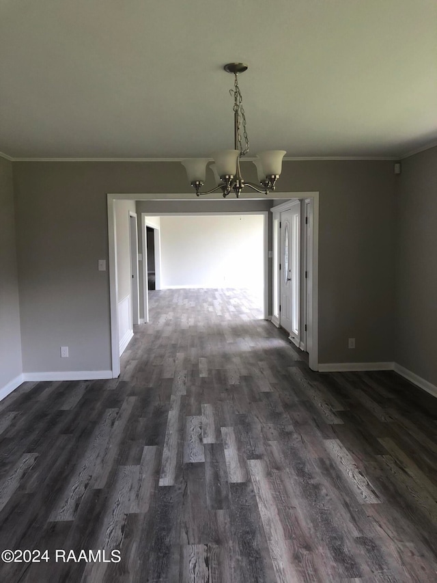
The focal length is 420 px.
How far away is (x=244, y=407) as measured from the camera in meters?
3.91

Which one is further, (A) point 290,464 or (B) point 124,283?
(B) point 124,283

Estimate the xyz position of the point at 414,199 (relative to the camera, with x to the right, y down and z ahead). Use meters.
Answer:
(2.03, -0.96, 4.39)

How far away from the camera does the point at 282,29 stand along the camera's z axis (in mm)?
1844

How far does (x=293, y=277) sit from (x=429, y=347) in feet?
8.23

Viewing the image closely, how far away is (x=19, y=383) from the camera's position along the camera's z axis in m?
4.60

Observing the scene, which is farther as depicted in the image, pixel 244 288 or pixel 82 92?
pixel 244 288

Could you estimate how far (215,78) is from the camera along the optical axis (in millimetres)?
2363

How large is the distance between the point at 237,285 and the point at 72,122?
34.5 ft

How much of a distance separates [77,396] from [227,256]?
9569mm

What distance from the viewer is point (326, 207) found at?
474 centimetres

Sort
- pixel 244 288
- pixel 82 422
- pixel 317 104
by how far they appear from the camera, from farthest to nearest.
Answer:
pixel 244 288 > pixel 82 422 > pixel 317 104

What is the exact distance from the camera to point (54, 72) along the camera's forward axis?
226cm

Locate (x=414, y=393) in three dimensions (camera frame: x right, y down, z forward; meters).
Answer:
(1.93, 1.00, 4.15)

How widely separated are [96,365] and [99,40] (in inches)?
141

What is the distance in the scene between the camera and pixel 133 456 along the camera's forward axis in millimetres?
3027

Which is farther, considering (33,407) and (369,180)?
(369,180)

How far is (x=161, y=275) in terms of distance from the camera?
13266 millimetres

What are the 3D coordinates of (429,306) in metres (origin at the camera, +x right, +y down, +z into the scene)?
(2.08, 0.15, 4.17)

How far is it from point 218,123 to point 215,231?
1014cm

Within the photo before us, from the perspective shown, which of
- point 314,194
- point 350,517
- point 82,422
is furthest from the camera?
point 314,194

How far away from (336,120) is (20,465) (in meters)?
3.39

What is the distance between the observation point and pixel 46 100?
2.69 m
